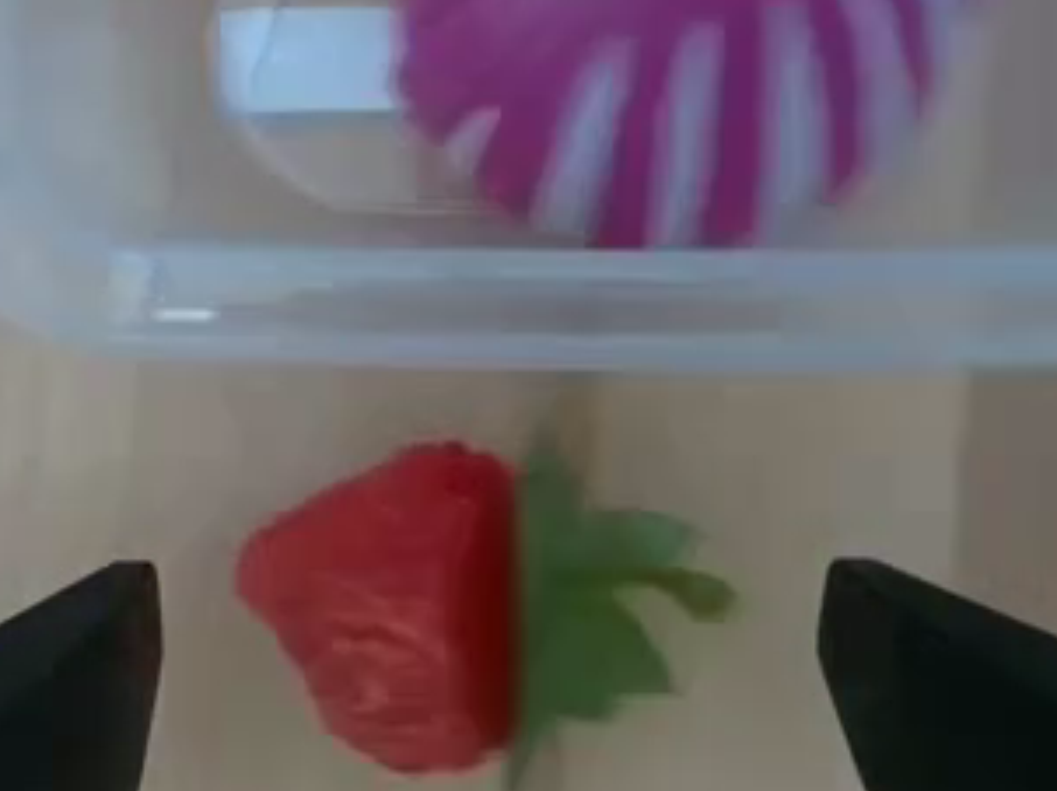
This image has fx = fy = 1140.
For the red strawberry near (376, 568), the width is 2.6cm.
